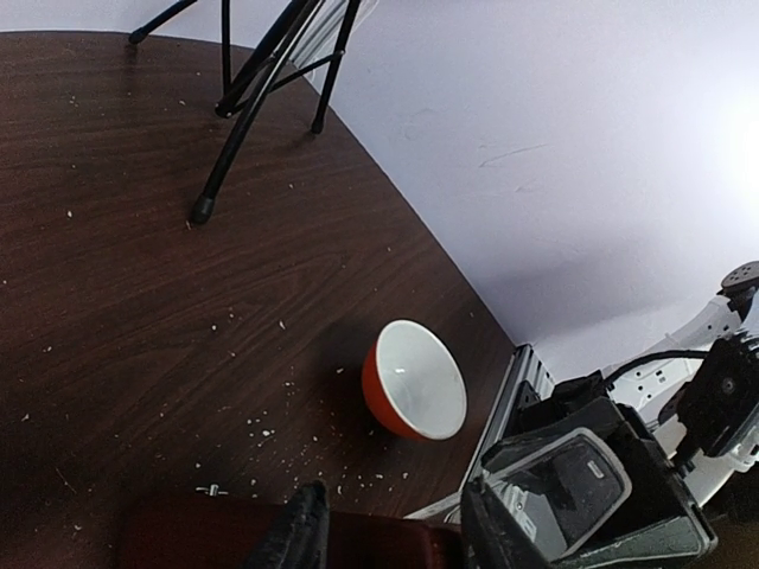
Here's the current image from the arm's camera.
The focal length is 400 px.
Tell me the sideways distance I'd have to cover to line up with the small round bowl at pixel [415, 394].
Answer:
Looks like 2.0 cm to the right.
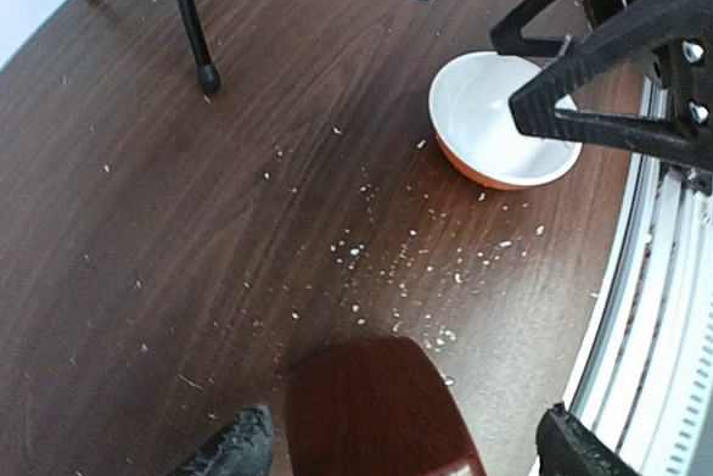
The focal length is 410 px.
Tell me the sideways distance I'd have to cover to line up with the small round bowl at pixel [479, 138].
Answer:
Looks like 5.8 cm to the right.
